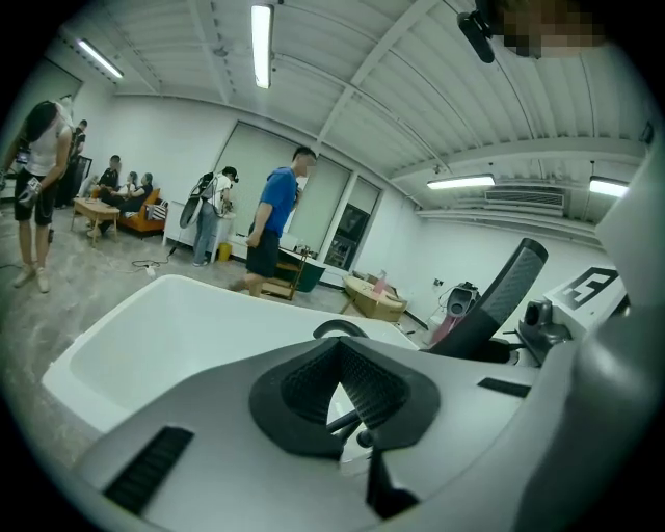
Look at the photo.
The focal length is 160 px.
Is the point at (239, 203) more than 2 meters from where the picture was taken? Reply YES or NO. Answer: YES.
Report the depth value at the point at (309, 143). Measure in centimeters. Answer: 260.1 centimeters.
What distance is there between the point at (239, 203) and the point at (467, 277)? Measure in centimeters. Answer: 461.7 centimeters.
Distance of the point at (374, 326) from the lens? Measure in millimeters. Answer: 1031 millimeters.
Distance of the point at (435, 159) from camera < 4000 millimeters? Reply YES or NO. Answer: YES.
